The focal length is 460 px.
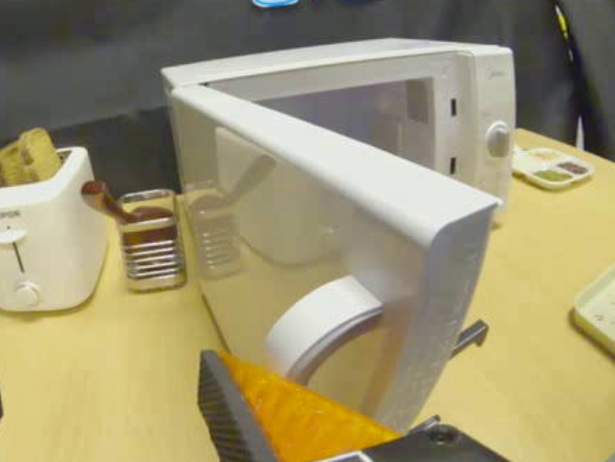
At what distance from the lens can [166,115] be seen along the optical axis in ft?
2.60

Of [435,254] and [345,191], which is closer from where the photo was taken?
[435,254]

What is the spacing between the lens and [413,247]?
0.14 m

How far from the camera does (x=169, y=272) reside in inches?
21.21

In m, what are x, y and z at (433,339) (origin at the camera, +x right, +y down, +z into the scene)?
(0.052, 0.047, 0.165)

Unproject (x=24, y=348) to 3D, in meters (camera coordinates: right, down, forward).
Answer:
(-0.283, 0.156, 0.393)

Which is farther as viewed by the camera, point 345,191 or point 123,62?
point 123,62

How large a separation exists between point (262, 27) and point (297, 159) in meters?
0.77

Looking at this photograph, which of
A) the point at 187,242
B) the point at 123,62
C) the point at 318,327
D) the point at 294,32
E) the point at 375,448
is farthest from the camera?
the point at 294,32

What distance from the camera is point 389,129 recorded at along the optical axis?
0.64 meters

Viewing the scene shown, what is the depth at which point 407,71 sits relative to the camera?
49.6 centimetres

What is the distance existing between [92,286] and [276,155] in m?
0.40

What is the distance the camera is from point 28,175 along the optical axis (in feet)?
1.45

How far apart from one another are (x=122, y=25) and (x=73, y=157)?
37.5 cm

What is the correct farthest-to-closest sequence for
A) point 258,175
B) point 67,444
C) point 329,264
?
point 67,444, point 258,175, point 329,264

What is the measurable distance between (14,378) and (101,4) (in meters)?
0.74

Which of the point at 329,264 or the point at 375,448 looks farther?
the point at 329,264

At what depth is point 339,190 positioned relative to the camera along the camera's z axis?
0.17 meters

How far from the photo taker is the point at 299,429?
0.365 feet

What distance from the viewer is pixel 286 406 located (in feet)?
0.40

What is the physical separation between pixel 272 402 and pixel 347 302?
0.06m

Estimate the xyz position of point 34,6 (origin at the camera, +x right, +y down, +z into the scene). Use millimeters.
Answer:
(-460, -470, 597)

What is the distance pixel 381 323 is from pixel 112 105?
2.470 ft
